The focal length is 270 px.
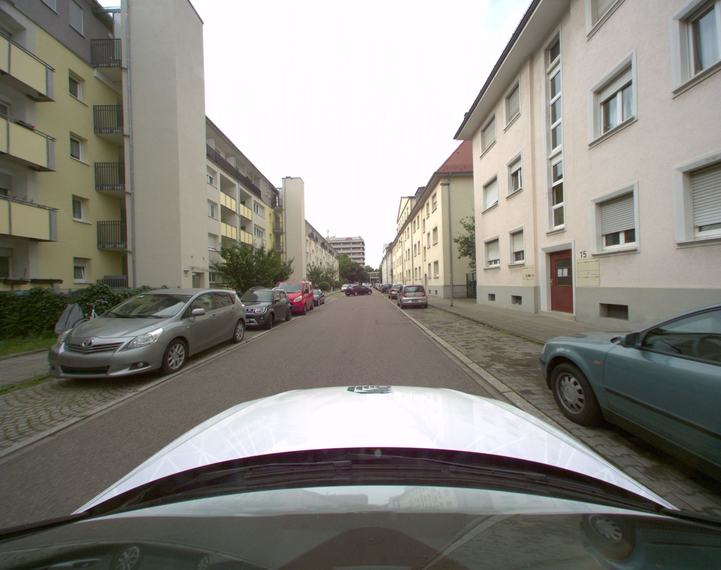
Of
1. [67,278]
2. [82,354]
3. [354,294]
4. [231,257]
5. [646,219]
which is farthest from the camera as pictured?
[354,294]

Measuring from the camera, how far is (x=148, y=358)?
4680 millimetres

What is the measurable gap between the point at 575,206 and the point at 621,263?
233 centimetres

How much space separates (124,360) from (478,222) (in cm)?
1599

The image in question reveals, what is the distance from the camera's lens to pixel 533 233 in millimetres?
10472

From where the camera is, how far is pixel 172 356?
5.23 meters

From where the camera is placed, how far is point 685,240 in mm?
5544

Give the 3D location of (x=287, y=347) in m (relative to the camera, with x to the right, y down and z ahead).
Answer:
(-1.99, 1.61, 6.84)

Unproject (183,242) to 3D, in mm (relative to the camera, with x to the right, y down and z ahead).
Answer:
(-8927, -1958, 13199)

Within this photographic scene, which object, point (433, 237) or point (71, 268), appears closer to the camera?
point (71, 268)

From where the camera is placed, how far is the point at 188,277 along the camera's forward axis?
1352 centimetres

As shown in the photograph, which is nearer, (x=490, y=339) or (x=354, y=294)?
(x=490, y=339)

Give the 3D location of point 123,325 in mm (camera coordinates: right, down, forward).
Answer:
(-4274, 727, 4768)

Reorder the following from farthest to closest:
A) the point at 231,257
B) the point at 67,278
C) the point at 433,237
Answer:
the point at 433,237, the point at 231,257, the point at 67,278

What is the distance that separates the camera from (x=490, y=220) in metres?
14.1

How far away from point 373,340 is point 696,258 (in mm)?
6869

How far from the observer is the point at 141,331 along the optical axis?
4.79 m

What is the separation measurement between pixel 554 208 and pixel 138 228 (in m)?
18.0

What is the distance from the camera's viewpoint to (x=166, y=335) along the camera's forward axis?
5018 millimetres

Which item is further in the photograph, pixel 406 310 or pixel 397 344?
pixel 406 310

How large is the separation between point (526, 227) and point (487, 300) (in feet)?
15.8

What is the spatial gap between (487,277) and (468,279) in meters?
7.73

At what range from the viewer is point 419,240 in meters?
32.2
